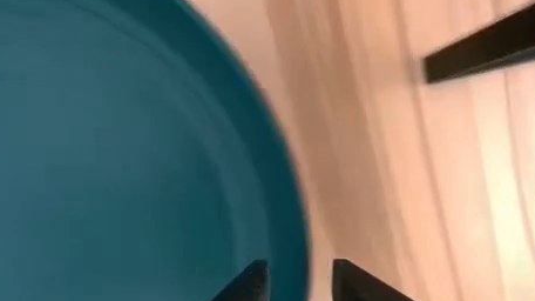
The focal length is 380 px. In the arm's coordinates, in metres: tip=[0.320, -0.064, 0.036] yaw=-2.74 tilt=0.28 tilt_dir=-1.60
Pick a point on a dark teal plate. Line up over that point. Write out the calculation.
Dark teal plate: pixel (97, 193)
Spot straight below the gripper: (282, 244)
Offset right in the picture ~ -0.069 m
Offset up in the picture ~ 0.021 m
Picture right, in the arm's axes = (cos(yaw), sin(yaw)) = (cos(-2.74), sin(-2.74)) = (-0.920, -0.391)
Picture up, in the arm's axes = (-sin(yaw), cos(yaw)) = (0.391, -0.920)
Move = offset right * picture right + offset up * picture up = -0.069 * (-0.920, -0.391) + 0.021 * (0.391, -0.920) = (0.072, 0.008) m
New position = tip + move = (0.320, -0.064) + (0.072, 0.008) = (0.392, -0.056) m
Distance to move = sqrt(0.072**2 + 0.008**2) = 0.072 m
Lined up already (within 0.02 m)? 0.072 >= 0.02, so no
